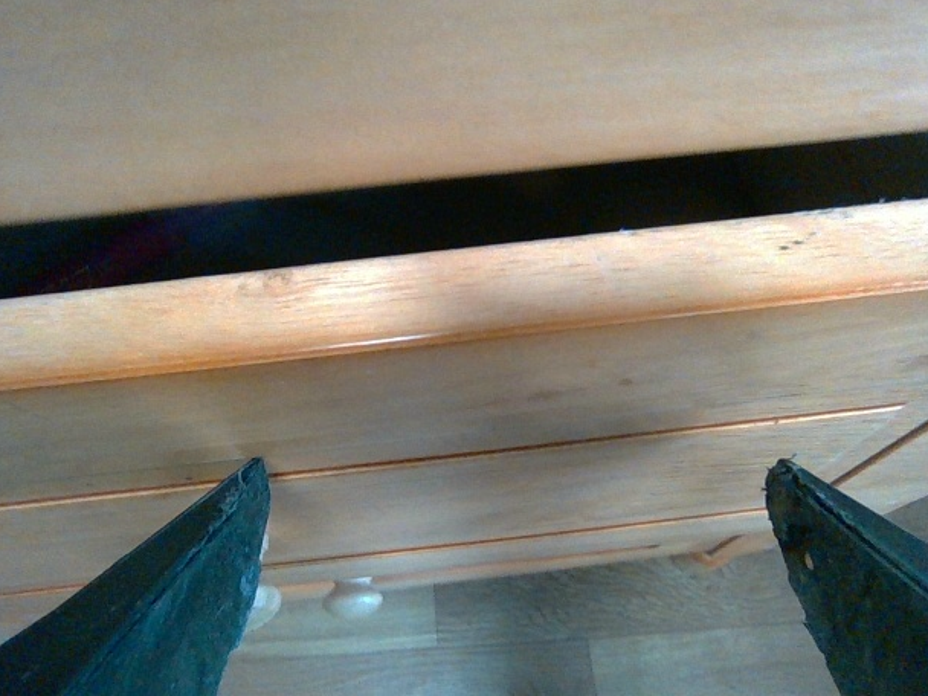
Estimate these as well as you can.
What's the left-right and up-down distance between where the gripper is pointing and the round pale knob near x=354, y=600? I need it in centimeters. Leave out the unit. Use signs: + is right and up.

[-5.1, -15.5]

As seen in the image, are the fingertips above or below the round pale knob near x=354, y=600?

above

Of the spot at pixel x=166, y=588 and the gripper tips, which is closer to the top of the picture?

the gripper tips

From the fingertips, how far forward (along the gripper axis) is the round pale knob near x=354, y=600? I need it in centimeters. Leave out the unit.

9.0

